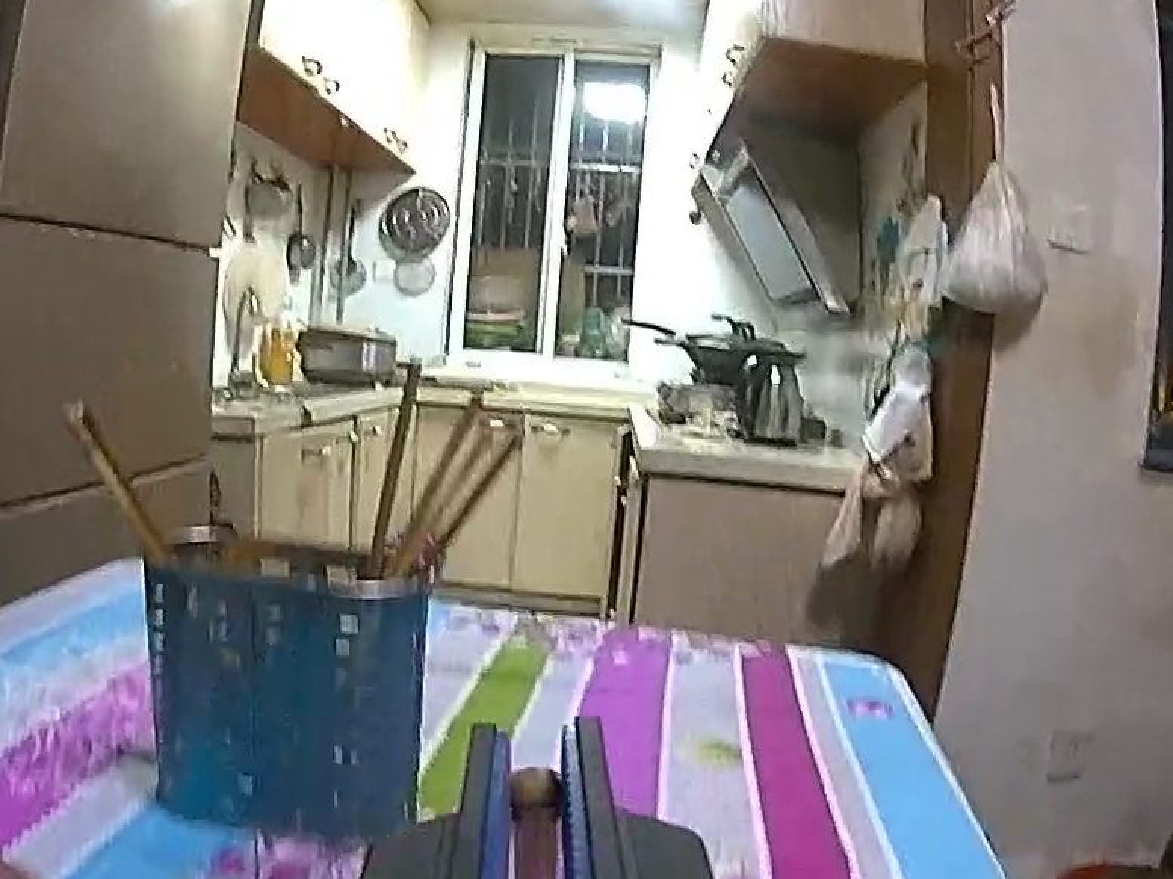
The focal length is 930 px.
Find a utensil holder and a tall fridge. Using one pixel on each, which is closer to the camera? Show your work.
Utensil holder: pixel (284, 660), depth ≈ 43.2 cm
Tall fridge: pixel (23, 5), depth ≈ 85.2 cm
Comparison: 43.2 < 85.2
Closer to the camera: utensil holder
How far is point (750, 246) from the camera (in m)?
2.827
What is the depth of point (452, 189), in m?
3.646
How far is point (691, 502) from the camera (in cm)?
185.2
